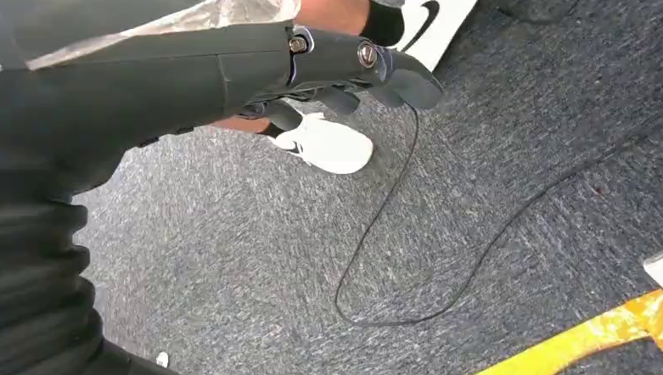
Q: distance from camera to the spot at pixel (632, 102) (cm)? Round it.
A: Roughly 59 cm.
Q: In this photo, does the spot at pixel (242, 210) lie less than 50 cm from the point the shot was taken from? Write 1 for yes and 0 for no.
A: 0
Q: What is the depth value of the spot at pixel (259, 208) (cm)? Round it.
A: The spot at pixel (259, 208) sits about 98 cm away.
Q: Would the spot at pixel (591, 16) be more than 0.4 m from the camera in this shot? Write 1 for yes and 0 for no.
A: 1
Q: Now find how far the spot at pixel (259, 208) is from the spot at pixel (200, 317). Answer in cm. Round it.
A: Estimated: 32 cm.
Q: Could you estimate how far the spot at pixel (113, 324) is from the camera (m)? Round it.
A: I'd say 1.15 m.
